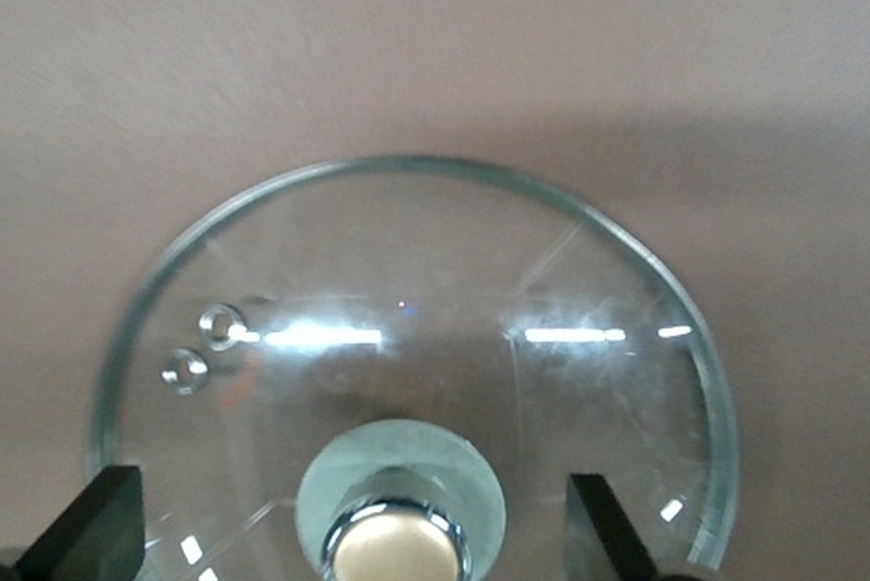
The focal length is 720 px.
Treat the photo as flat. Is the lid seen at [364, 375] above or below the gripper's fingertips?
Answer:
Above
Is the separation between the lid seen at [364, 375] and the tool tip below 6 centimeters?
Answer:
Nope
